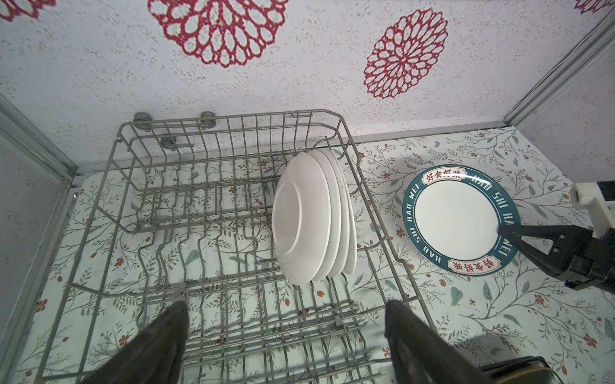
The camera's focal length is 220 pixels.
Check whether point [157, 295] lies at a greater depth than point [99, 153]. Answer yes or no.
Answer: No
Camera-to-point [424, 251] range (cm)?
Answer: The depth is 37.8 cm.
If you stretched a string from point [157, 295] straight to point [44, 312], how long would it be (cm)?
Answer: Approximately 16.1 cm.
How far is point [417, 239] located from point [99, 153] (cm)?
Answer: Looks like 67.6 cm.
From point [284, 300], how far is point [448, 37] (cm)?
Answer: Looks like 57.2 cm.
